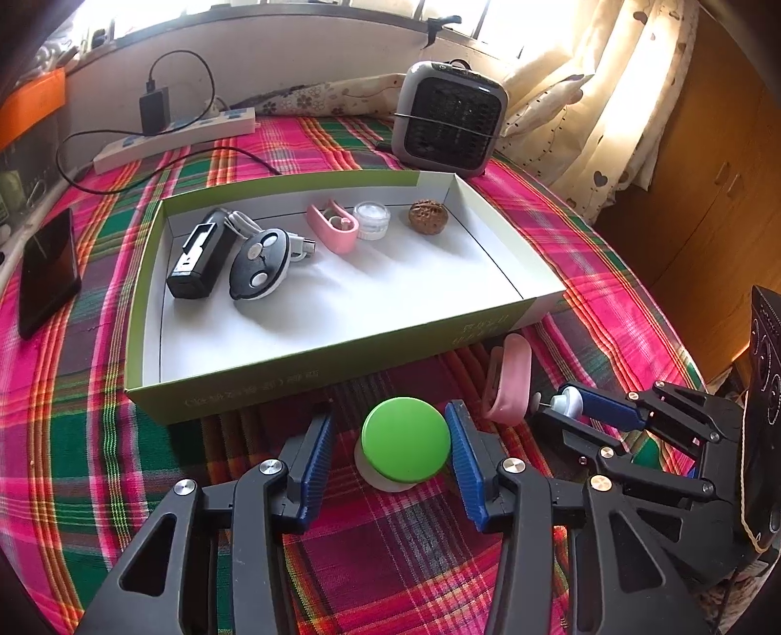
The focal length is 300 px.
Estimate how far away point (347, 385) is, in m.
0.14
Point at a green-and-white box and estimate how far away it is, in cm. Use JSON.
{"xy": [274, 386], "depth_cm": 11.7}
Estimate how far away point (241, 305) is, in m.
0.15
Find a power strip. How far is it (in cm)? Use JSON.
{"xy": [175, 137], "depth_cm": 25.9}
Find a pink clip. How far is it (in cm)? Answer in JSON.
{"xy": [331, 226], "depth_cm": 18.1}
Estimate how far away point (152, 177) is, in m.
0.22
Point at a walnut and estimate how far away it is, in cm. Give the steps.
Pixel: (427, 218)
Opposite edges: (407, 217), (448, 217)
Span in pixels = 448 − 407 = 41 px
Actual span ≈ 3.1 cm
Depth = focal length × actual span ÷ span in pixels = 300 × 3.1 ÷ 41 = 22.7 cm
